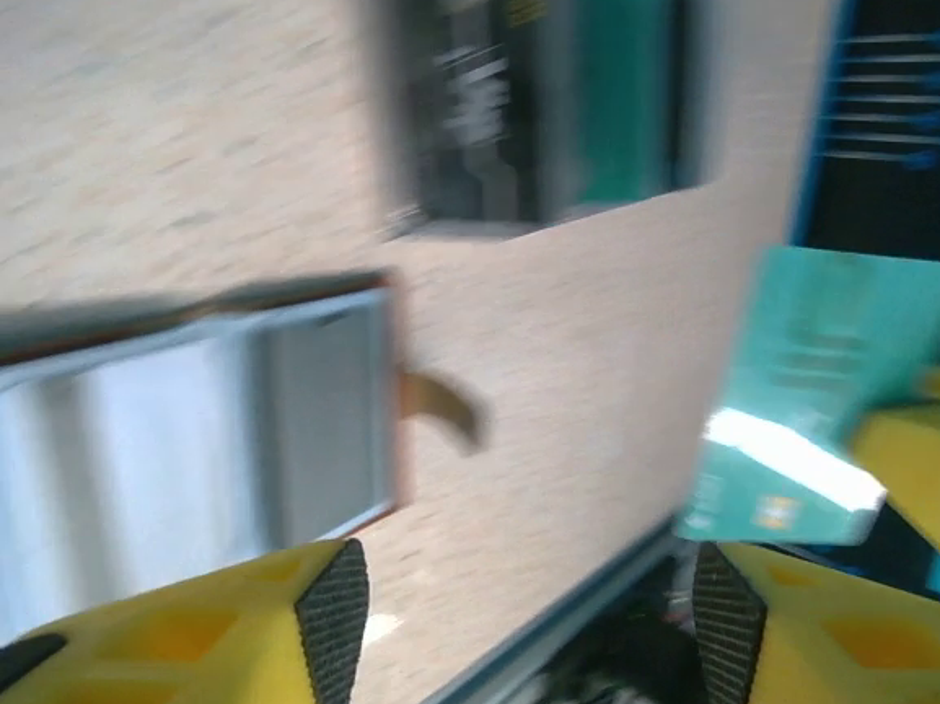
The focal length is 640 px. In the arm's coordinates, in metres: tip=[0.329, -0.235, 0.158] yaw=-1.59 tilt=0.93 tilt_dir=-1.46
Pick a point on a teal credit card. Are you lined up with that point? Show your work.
Teal credit card: at (844, 331)
Where the gripper would land if it went straight down: (135, 356)
Gap right in the picture ≈ 0.101 m
Gap up in the picture ≈ 0.013 m
Picture right, in the arm's axes = (cos(yaw), sin(yaw)) = (cos(-1.59), sin(-1.59)) = (-0.019, -1.000)
Picture up, in the arm's axes = (-sin(yaw), cos(yaw)) = (1.000, -0.019)
Move = gap right · picture right + gap up · picture up = 0.101 · (-0.019, -1.000) + 0.013 · (1.000, -0.019) = (0.011, -0.101) m
Target = tip + move = (0.329, -0.235) + (0.011, -0.101) = (0.340, -0.336) m
Distance to move = √(0.011² + (-0.101)²) = 0.102 m
Lined up (within 0.02 m)? 0.102 ≥ 0.02, so no
